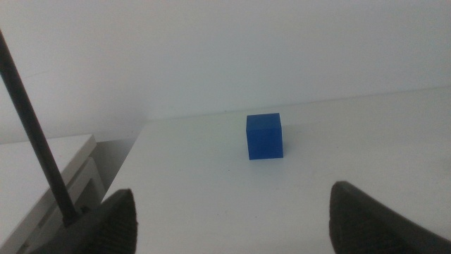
<question>the blue cube near 264,137, width
[1] 0.9 inches
[2] 2.0 inches</question>
<answer>2</answer>
